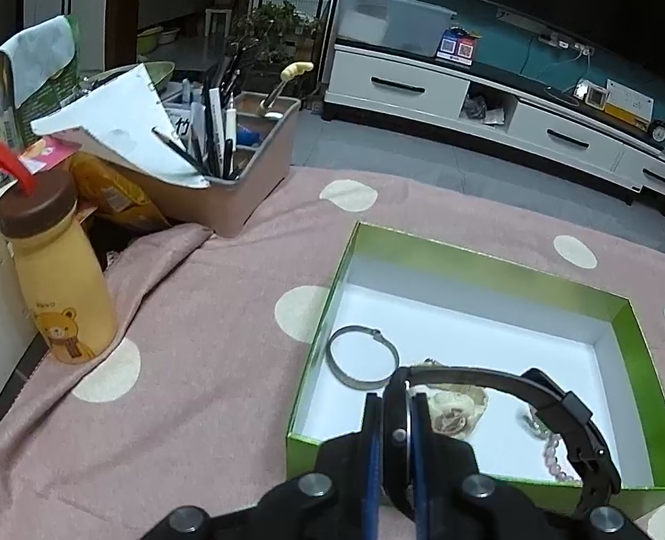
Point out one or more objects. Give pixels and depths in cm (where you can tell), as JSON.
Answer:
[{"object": "black watch", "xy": [556, 411], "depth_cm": 9.9}, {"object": "silver bangle", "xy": [360, 356]}]

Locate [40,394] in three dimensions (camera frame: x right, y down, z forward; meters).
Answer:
(-0.224, 0.086, 0.246)

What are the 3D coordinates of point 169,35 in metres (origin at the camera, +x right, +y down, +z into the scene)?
(-1.395, -1.914, 2.839)

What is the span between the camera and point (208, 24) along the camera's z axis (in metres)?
3.107

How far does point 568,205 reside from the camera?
1.637 m

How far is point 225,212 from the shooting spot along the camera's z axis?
410mm

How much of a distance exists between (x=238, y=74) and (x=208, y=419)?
37.2 cm

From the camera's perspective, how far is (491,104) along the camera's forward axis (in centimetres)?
176.3

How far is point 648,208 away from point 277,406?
2.452 m

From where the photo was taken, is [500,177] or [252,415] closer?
[252,415]

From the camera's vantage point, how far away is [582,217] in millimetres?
1581

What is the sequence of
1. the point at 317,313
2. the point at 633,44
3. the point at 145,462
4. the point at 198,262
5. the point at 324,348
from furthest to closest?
the point at 633,44, the point at 198,262, the point at 317,313, the point at 324,348, the point at 145,462

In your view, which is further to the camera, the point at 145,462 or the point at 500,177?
the point at 500,177

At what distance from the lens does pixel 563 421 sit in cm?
9.8

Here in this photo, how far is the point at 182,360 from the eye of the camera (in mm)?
309

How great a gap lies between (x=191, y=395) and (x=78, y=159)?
9.09 inches

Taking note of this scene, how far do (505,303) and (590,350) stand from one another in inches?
4.57

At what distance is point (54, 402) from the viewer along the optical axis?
25.7cm
